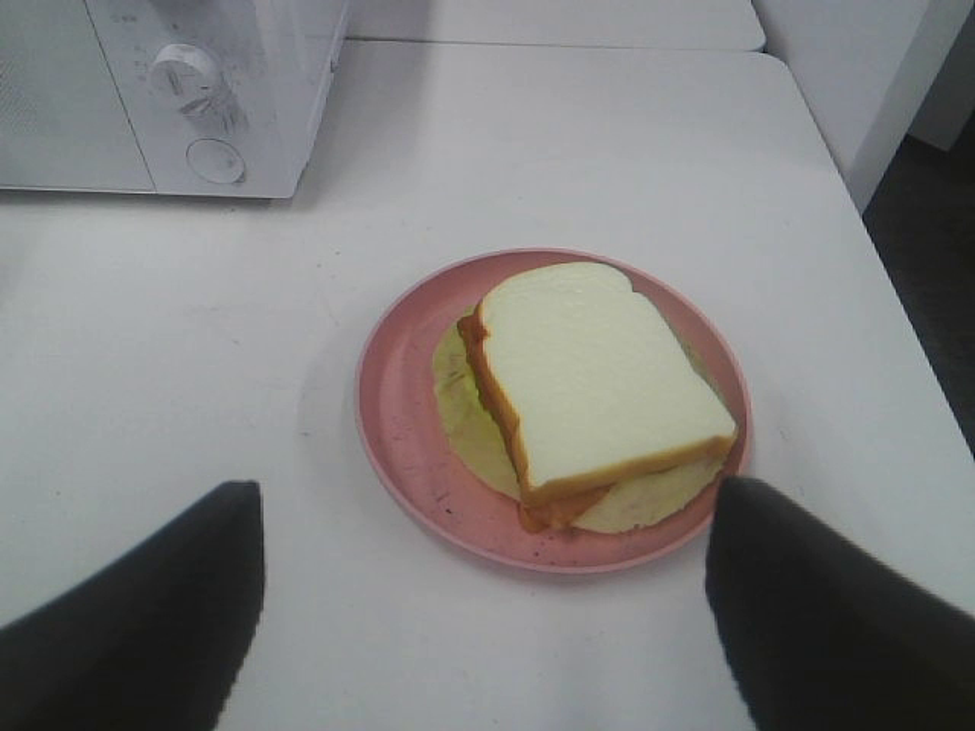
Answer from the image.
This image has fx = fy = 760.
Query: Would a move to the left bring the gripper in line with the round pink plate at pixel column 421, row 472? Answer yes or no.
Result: yes
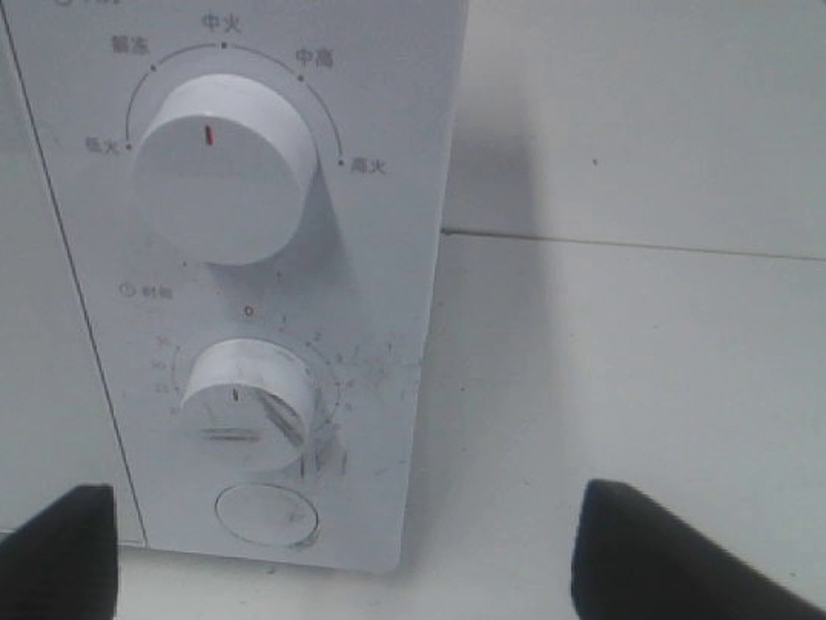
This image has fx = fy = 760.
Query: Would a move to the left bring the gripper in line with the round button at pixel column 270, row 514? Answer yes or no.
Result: yes
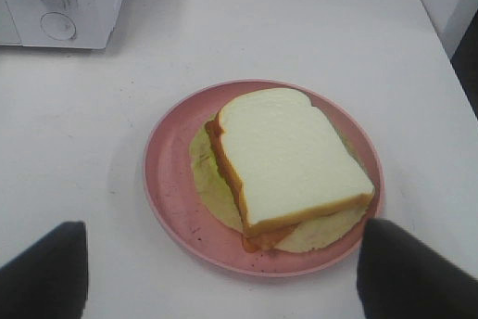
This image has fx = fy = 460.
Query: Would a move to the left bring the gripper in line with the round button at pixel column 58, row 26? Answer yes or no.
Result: yes
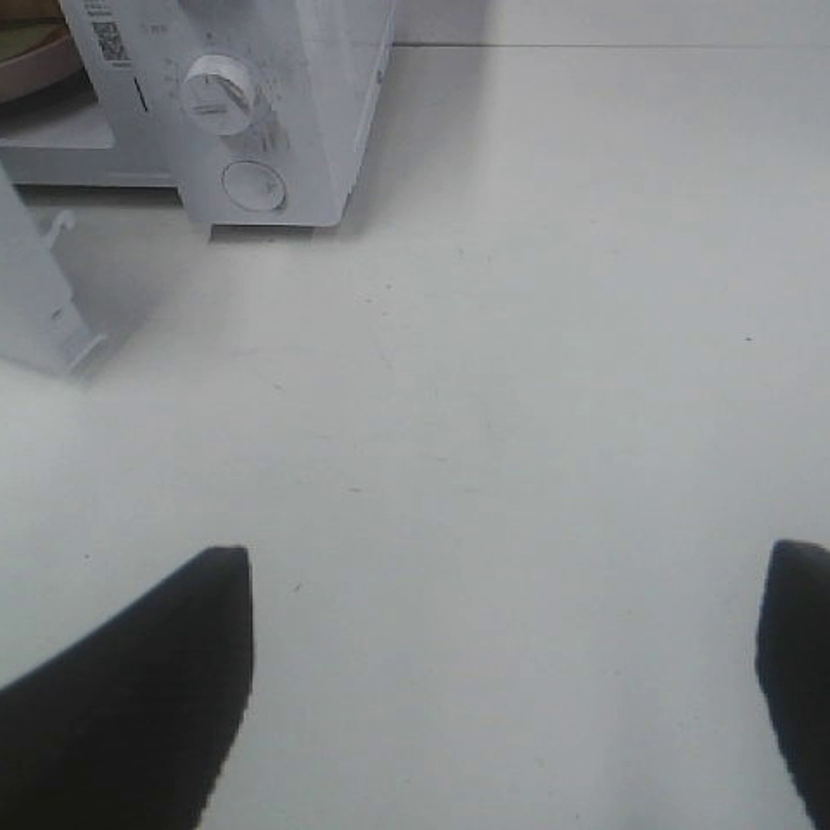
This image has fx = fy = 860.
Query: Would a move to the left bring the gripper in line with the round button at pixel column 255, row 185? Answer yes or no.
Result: yes
